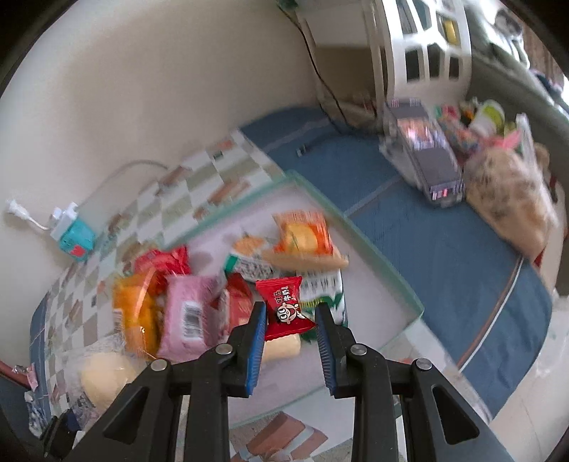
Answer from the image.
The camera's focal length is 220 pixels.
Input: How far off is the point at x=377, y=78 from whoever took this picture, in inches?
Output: From the viewpoint of this photo, the point at x=377, y=78 is 11.7 inches away.
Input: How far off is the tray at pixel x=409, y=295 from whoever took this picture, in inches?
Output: From the viewpoint of this photo, the tray at pixel x=409, y=295 is 6.6 inches away.
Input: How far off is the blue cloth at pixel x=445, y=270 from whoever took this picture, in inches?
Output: From the viewpoint of this photo, the blue cloth at pixel x=445, y=270 is 7.6 inches away.
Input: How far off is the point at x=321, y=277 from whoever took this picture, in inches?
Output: From the viewpoint of this photo, the point at x=321, y=277 is 7.7 inches away.
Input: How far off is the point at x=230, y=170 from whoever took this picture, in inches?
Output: From the viewpoint of this photo, the point at x=230, y=170 is 14.7 inches away.
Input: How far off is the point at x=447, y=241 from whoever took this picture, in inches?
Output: From the viewpoint of this photo, the point at x=447, y=241 is 8.2 inches away.
